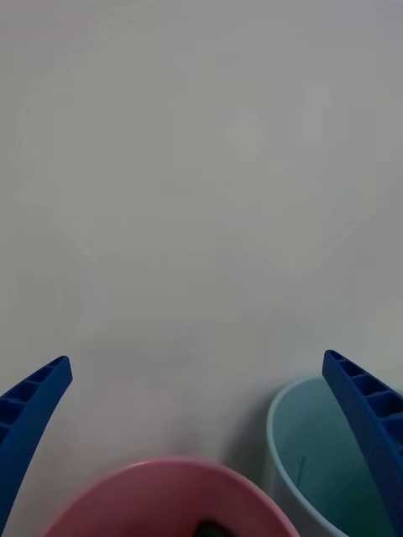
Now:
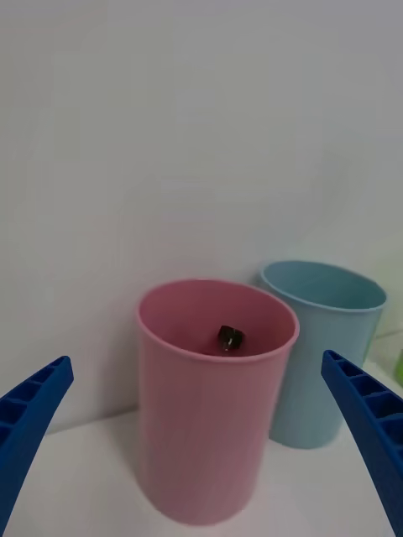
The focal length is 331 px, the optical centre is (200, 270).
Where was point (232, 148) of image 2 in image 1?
[209, 235]
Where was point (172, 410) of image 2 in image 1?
out of view
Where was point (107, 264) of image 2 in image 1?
out of view
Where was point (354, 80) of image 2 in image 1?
out of view
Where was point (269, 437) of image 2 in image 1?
out of view
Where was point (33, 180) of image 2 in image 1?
out of view
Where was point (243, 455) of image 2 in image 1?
out of view
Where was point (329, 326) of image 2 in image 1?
out of view
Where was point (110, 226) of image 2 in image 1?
out of view
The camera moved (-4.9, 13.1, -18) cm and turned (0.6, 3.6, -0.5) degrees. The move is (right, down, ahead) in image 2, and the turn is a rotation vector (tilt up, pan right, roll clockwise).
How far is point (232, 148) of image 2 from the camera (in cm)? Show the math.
Same point in image 1: (209, 235)
Lens distortion: small
Corrected for the turn = (209, 235) rotated by (-0.6, -3.6, 0.5) degrees = (188, 238)
Disparity in y = 238 - 148 = 90 px
Pixels from centre = 238 - 270 = -32 px
Depth = (focal length * move down - pixels from centre * move ahead) / disparity = (331 * 13.1 - (-32) * (-18)) / 90 = (4336.1 - 576) / 90 = 3760.1 / 90 = 41.8 cm
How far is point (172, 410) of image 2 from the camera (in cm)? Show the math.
Same point in image 1: out of view, so can't triangulate
Depth ~ 30.0 cm
